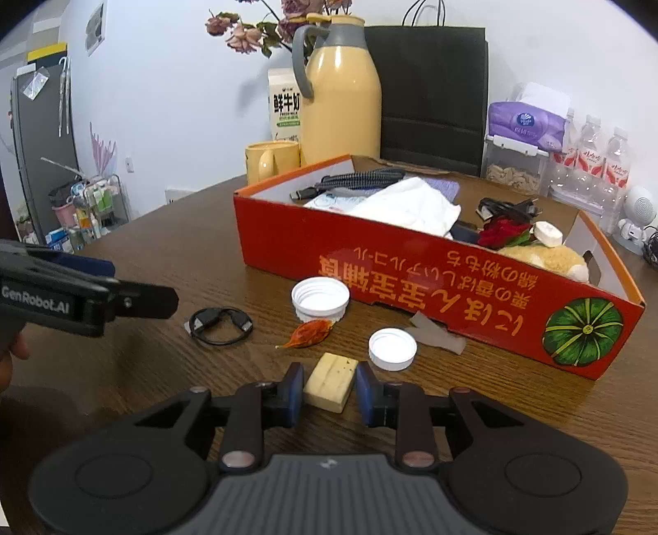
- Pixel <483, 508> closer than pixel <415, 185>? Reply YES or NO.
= YES
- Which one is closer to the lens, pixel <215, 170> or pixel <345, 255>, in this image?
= pixel <345, 255>
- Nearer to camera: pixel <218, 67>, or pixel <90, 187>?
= pixel <218, 67>
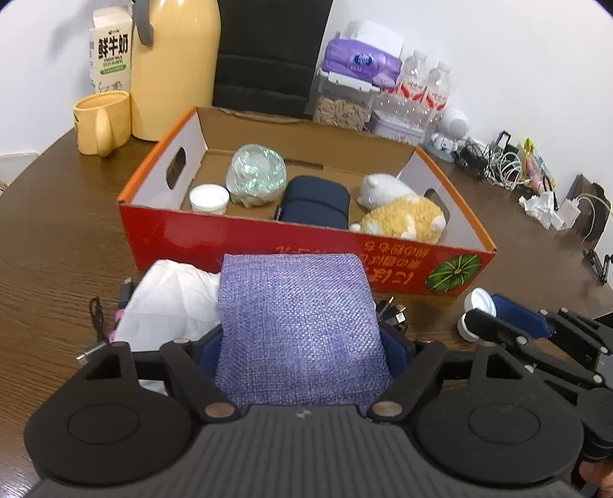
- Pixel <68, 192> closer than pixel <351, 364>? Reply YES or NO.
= NO
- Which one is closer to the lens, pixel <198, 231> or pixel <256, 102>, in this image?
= pixel <198, 231>
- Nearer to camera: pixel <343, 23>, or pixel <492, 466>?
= pixel <492, 466>
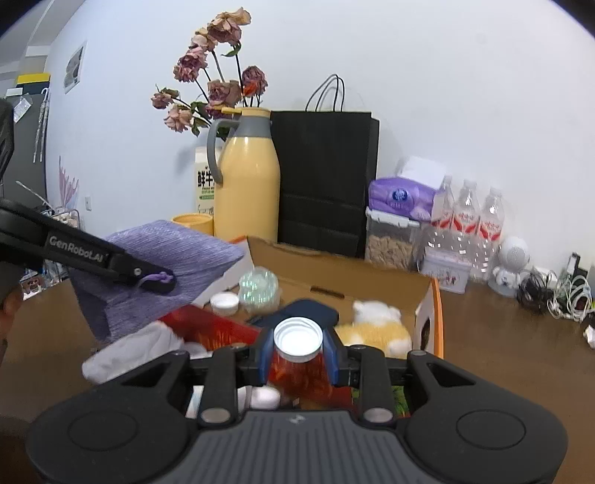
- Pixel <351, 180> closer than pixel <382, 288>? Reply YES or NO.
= NO
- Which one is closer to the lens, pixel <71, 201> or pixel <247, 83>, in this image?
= pixel <247, 83>
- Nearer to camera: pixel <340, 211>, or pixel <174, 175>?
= pixel <340, 211>
